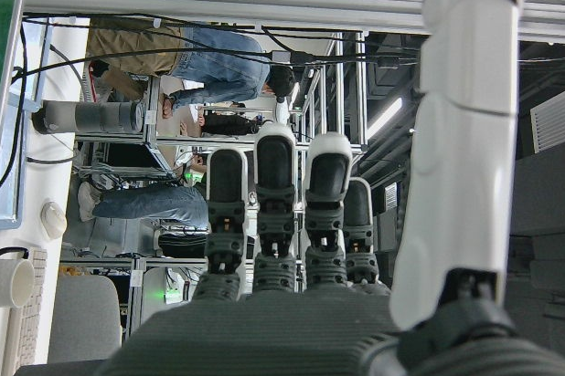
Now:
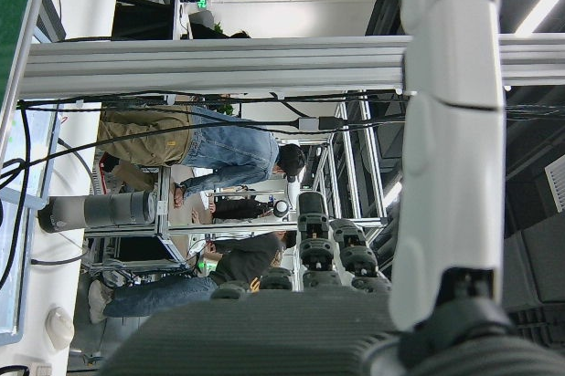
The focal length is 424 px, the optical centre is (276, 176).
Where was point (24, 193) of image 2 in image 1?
[22, 99]
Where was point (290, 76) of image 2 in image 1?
[267, 10]
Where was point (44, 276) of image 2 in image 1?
[38, 173]
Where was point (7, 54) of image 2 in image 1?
out of view
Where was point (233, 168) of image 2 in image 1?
[223, 84]
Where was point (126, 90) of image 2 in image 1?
[116, 11]
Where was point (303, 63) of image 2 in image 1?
out of view
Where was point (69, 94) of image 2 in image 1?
[63, 10]
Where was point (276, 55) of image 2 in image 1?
out of view
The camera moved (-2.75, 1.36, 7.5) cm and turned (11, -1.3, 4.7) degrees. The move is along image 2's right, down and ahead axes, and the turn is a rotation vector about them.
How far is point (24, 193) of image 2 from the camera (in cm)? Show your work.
Same point in image 1: (22, 99)
Lens distortion: small
With the camera's turn undone = (22, 99) rotated by (-11, 1.3, -4.7) degrees = (36, 202)
Shift in x = 36 − 24 = 12 px
Pixels from centre = 36 − 276 = -240 px
Depth = (focal length × move right − pixels from centre × move ahead) ÷ shift = (424 × (-2.75) − (-240) × 7.5) ÷ 12 = (-1166 − (-1800)) ÷ 12 = 634 ÷ 12 = 52.8 cm
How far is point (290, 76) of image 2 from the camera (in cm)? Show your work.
Same point in image 1: (267, 10)
Lens distortion: small
With the camera's turn undone = (267, 10) rotated by (-11, 1.3, -4.7) degrees = (267, 99)
Shift in x = 267 − 290 = -23 px
Pixels from centre = 267 − 276 = -9 px
Depth = (focal length × move right − pixels from centre × move ahead) ÷ shift = (424 × (-2.75) − (-9) × 7.5) ÷ (-23) = (-1166 − (-67.5)) ÷ (-23) = -1098.5 ÷ (-23) = 47.8 cm
